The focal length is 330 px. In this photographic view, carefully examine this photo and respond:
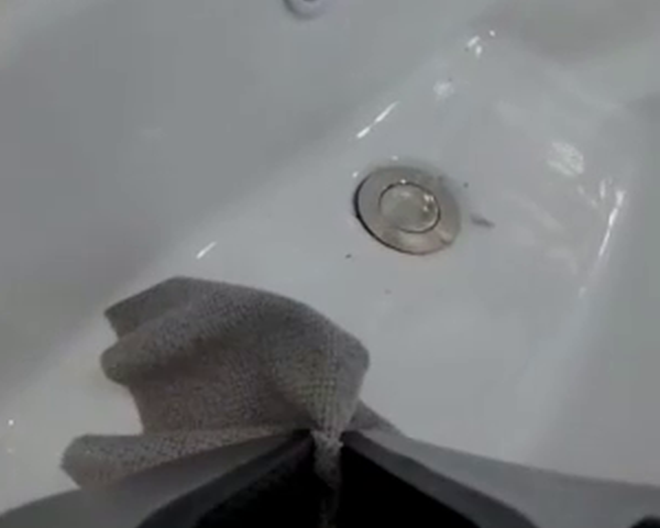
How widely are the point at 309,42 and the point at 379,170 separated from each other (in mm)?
80

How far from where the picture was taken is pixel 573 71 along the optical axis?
23.0 cm

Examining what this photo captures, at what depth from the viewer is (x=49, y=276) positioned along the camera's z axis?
105 mm

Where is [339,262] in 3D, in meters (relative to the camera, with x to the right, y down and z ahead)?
(0.005, -0.001, 0.163)

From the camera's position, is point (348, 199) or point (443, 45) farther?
point (443, 45)

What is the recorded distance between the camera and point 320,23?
0.451ft

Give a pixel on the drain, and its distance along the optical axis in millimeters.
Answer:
(405, 207), 182 millimeters

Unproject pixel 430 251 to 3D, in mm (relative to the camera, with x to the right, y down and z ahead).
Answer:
(53, -7, 173)

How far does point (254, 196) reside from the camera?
0.17 m

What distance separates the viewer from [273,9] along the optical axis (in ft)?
0.38

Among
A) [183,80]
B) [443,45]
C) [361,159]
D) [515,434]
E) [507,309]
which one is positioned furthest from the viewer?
[443,45]

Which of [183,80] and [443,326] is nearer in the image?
[183,80]

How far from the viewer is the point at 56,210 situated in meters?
0.10

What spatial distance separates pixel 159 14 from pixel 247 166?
0.269ft

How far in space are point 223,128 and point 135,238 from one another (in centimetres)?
6.2

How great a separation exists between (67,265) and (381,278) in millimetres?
139

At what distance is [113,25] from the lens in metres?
0.08

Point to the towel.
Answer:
(229,366)

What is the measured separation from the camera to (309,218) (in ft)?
0.56
